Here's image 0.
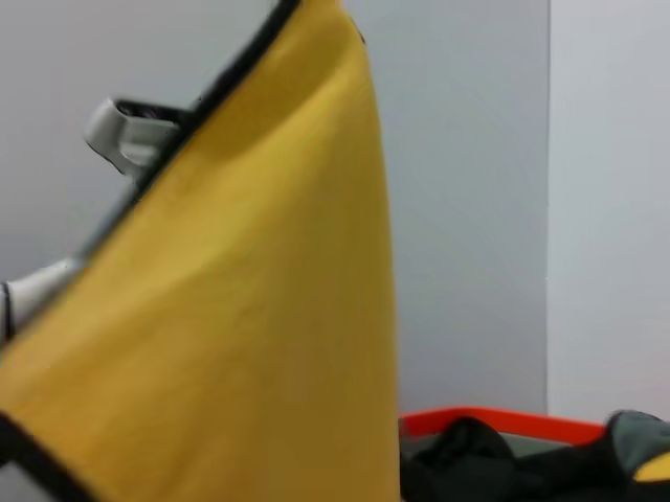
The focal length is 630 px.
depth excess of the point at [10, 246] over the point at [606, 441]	16.3 centimetres
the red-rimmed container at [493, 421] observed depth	71.2 centimetres
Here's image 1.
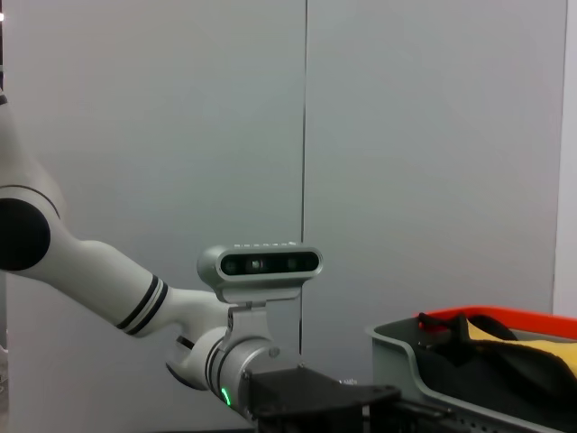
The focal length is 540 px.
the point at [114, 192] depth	78.7 centimetres
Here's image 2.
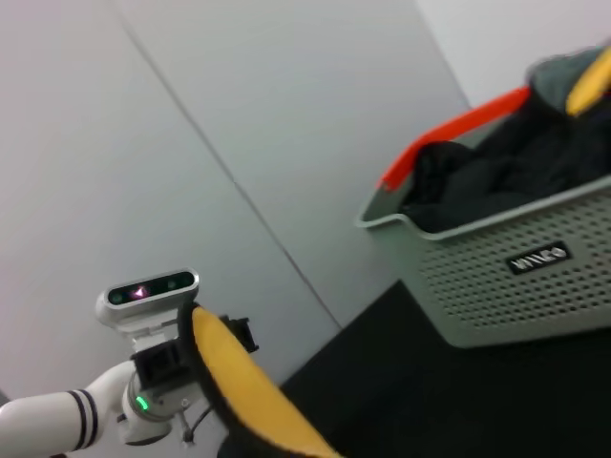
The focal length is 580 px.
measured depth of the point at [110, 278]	81.1 centimetres
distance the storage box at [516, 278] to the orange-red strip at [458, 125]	29.0 centimetres
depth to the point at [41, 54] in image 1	76.7 centimetres
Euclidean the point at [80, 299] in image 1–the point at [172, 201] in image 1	32.7 centimetres
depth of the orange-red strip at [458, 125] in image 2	77.9 centimetres
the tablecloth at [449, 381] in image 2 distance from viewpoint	63.1 centimetres
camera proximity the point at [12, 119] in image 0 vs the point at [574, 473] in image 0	the point at [574, 473] in image 0
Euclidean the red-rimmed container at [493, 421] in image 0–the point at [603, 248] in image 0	27.7 centimetres
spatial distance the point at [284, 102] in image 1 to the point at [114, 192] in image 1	27.9 centimetres
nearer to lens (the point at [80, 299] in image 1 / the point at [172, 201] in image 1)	the point at [80, 299] in image 1
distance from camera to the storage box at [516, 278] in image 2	55.7 centimetres
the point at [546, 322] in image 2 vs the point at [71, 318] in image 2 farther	the point at [71, 318] in image 2
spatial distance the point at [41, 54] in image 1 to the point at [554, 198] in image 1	78.2 centimetres
